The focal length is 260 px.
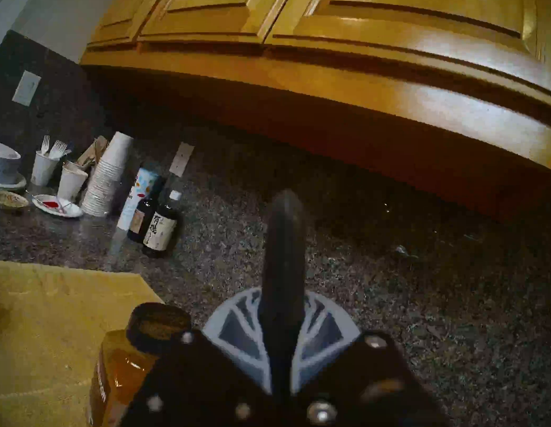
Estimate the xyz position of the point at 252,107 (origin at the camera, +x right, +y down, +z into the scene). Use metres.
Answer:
(-0.047, -0.214, 0.511)

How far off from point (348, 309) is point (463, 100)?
43.7cm

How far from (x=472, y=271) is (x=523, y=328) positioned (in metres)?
0.147

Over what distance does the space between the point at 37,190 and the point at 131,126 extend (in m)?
0.454

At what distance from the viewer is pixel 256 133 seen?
2.345 feet

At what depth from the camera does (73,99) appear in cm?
84.9

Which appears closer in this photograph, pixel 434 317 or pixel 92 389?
pixel 92 389

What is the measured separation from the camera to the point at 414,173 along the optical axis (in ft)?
1.427

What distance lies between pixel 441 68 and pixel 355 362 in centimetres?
30.7

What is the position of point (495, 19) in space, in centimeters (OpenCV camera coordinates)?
(24.8, -22.1, 21.6)

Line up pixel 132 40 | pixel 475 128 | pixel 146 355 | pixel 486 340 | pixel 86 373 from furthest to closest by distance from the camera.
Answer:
1. pixel 132 40
2. pixel 486 340
3. pixel 86 373
4. pixel 475 128
5. pixel 146 355

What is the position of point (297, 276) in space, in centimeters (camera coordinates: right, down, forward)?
(0.8, 2.4, 9.6)

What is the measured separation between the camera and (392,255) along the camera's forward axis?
50.9 cm

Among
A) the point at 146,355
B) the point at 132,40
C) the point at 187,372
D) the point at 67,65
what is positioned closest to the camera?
the point at 187,372

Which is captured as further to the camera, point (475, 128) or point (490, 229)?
point (490, 229)

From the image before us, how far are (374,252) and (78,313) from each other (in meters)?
0.561

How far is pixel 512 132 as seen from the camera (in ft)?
0.716

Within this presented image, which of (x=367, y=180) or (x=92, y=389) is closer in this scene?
(x=92, y=389)

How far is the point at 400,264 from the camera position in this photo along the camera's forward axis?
1.635 feet

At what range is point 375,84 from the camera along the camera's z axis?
0.968 feet

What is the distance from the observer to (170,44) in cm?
52.5

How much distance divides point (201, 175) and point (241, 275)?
1.105 feet

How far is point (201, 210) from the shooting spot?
76.9 cm
